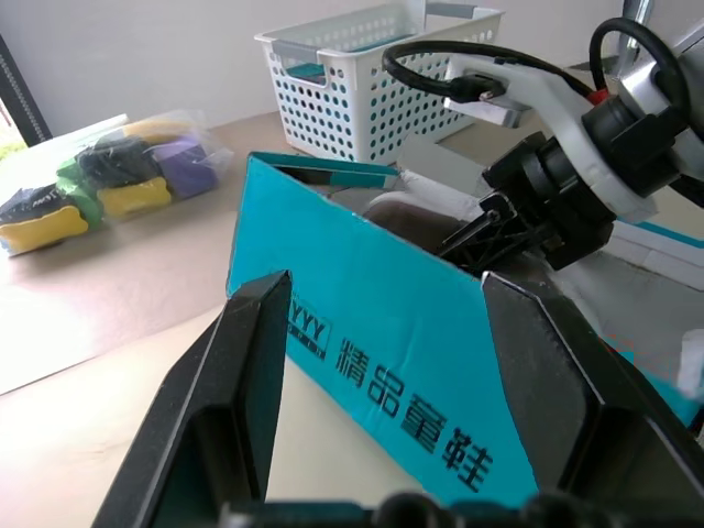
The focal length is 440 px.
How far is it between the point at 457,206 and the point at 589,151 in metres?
0.089

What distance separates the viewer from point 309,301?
0.183 meters

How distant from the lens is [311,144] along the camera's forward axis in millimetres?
473

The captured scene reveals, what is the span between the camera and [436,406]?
0.149m

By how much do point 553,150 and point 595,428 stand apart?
16.0cm

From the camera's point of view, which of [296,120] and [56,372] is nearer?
[56,372]

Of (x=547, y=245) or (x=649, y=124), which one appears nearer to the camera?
(x=649, y=124)

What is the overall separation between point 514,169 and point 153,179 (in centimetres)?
32.3

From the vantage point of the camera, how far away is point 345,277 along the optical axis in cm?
16.9

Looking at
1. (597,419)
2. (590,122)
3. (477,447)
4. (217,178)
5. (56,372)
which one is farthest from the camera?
(217,178)

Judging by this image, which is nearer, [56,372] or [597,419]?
[597,419]

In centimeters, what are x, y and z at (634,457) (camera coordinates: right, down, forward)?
(4.0, 2.7, 6.1)

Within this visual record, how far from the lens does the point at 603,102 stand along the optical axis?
178 mm

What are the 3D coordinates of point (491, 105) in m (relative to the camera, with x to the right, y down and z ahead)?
(0.060, -0.070, 0.186)

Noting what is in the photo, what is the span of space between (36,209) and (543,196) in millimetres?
374

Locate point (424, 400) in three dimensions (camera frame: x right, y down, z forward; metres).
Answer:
(0.026, 0.047, 0.152)

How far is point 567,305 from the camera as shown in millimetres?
76

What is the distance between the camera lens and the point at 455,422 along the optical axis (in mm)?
143

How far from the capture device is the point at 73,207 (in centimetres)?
36.2

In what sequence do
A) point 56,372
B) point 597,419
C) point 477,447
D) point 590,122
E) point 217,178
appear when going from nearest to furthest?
point 597,419, point 477,447, point 590,122, point 56,372, point 217,178

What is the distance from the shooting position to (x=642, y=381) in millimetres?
63

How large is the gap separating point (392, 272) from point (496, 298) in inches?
2.34

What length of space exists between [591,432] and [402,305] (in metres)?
0.093
